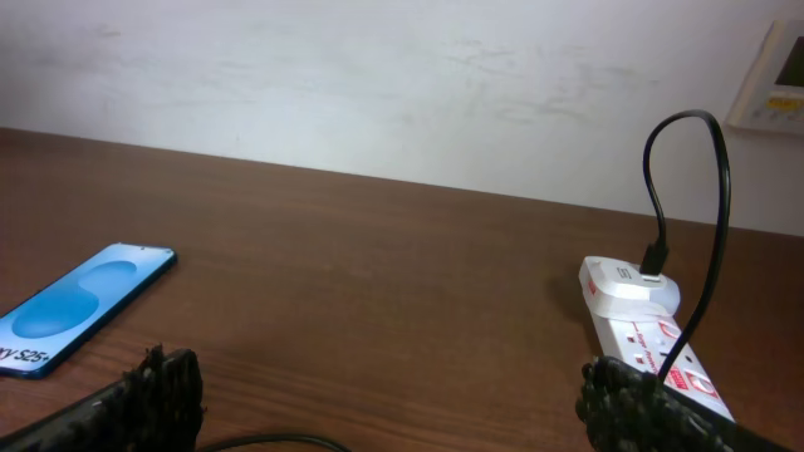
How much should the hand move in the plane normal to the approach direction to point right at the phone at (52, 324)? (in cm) Move the gripper 27.1 cm to the left and 13.0 cm down.
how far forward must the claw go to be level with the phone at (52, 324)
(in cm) Roughly 18.0 cm ahead of the tips.
